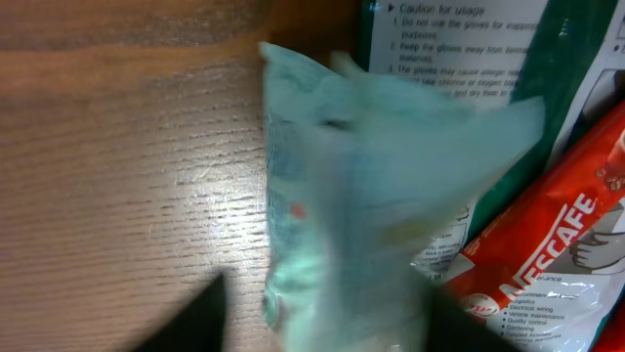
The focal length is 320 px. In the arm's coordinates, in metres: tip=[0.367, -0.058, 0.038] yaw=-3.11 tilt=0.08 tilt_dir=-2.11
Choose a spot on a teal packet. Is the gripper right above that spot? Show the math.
Teal packet: at (387, 152)
Where the gripper would land: (307, 250)
Offset right in the picture ≈ 0.028 m
Offset up in the picture ≈ 0.035 m
Picture right, in the arm's axes = (cos(yaw), sin(yaw)) = (cos(-3.11), sin(-3.11)) = (-1.000, -0.032)
Picture up, in the arm's axes = (-sin(yaw), cos(yaw)) = (0.032, -1.000)
Move = offset right × picture right + offset up × picture up = 0.028 × (-1.000, -0.032) + 0.035 × (0.032, -1.000) = (-0.027, -0.036) m
Goal = tip + move = (0.367, -0.058) + (-0.027, -0.036) = (0.340, -0.094) m
Distance to move = √((-0.027)² + (-0.036)²) = 0.045 m
Lined up (within 0.02 m)? 0.045 ≥ 0.02, so no
